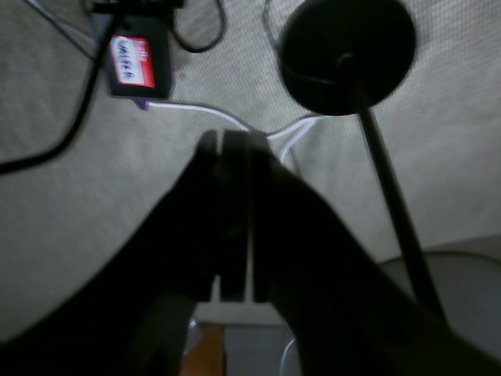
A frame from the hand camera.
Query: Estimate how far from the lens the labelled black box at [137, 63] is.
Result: Around 56.6 cm.
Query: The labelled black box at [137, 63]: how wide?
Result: Around 9.7 cm.
